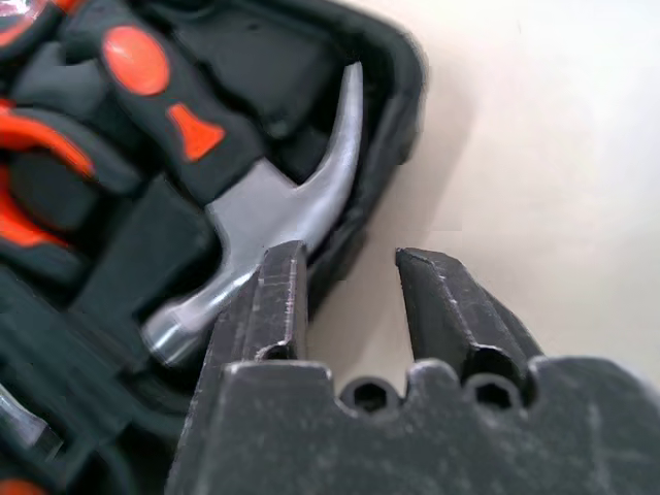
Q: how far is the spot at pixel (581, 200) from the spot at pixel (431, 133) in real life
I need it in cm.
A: 4.9 centimetres.
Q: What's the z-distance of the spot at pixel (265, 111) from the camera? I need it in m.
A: 0.135 metres.
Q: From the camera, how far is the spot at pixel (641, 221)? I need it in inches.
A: 4.5 inches.
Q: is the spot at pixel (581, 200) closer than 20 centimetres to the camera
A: Yes.
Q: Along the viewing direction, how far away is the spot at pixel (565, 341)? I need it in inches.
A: 4.3 inches.
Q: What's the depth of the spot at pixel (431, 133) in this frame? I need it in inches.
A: 5.3 inches.
